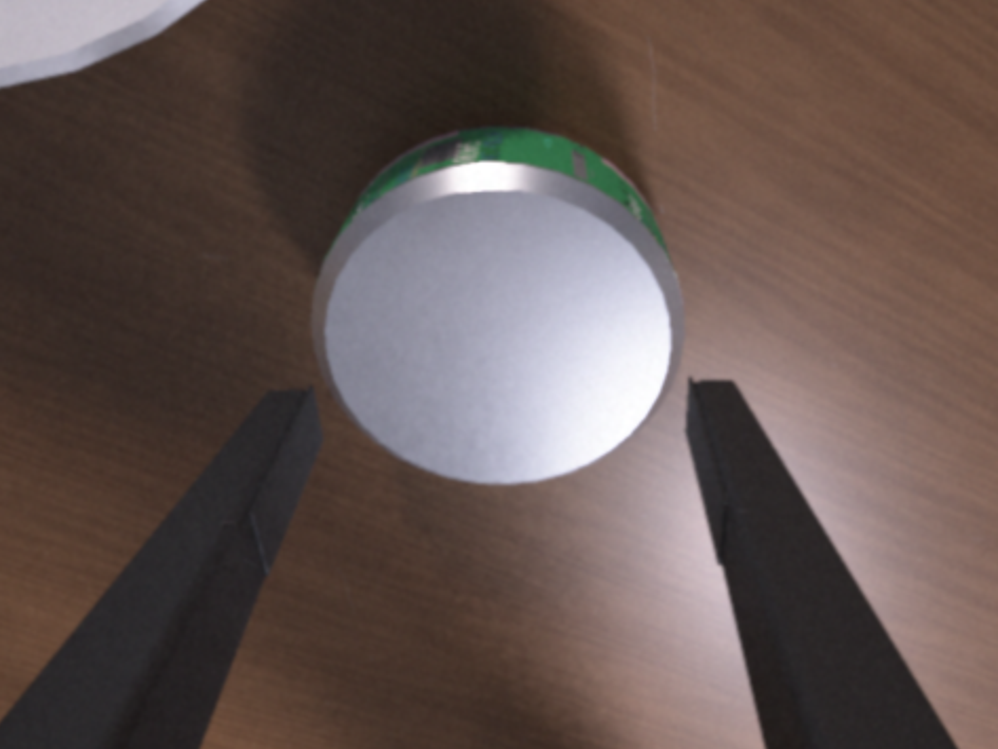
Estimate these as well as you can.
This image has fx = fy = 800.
Query: How far must I push the gripper forward so the fingertips line up with the can in cm? Digits only.
Result: 4.3
Query: What's the camera depth reading for the spot at pixel (442, 617) in cm? Digits only.
Result: 26.9
Query: What is the current distance between the fingertips and the spot at pixel (380, 228) in cm? Digits only.
Result: 5.3
Query: You're trying to reach the spot at pixel (442, 617). Move left or right?
Result: left
Query: My fingers vs the can: how far apart, left to right in cm? Digits only. Count right as positive.
Result: -0.3
